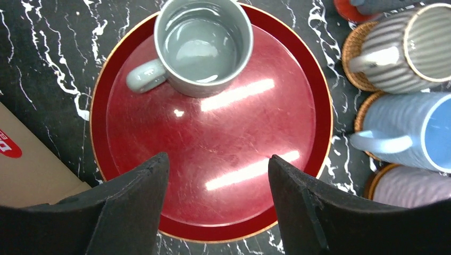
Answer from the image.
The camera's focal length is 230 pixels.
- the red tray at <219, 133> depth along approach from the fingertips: 113 mm.
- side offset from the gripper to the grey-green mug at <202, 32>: Left 20 mm.
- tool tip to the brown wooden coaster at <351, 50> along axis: 207 mm.
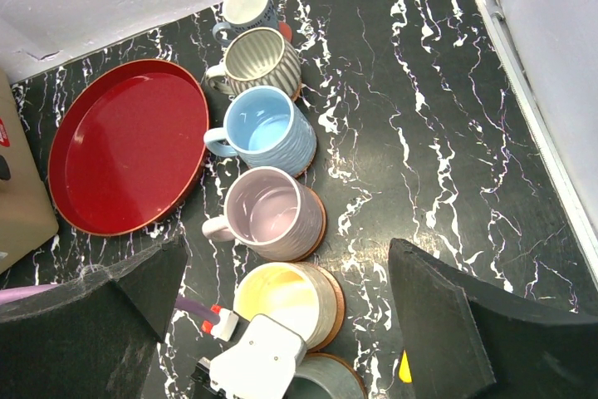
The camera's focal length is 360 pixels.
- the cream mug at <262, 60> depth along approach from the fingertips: 388 mm.
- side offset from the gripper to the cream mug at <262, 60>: Left 44 mm.
